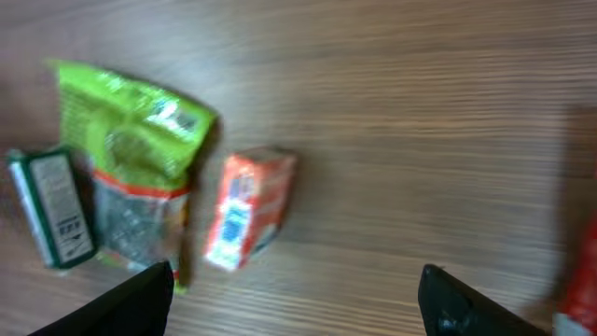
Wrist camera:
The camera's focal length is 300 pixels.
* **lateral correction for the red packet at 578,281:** right
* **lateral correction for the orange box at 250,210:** left
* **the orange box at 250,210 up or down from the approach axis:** down
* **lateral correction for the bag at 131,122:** left
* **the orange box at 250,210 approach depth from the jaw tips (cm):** 8
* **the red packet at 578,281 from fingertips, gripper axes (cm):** right 17; down 7; forward 7
